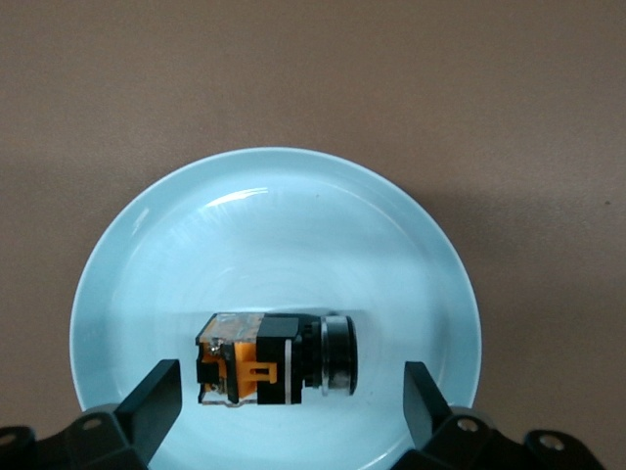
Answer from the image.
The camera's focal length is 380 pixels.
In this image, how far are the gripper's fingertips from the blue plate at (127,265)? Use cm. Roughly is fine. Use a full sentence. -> The distance from the fingertips to the blue plate at (127,265) is 9 centimetres.
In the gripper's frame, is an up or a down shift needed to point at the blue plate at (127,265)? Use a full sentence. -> For pointing at the blue plate at (127,265), the required vertical shift in the gripper's frame is up.
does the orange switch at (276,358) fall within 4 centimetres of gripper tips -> Yes
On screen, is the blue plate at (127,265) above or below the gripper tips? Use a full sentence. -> The blue plate at (127,265) appears above the gripper tips in the picture.
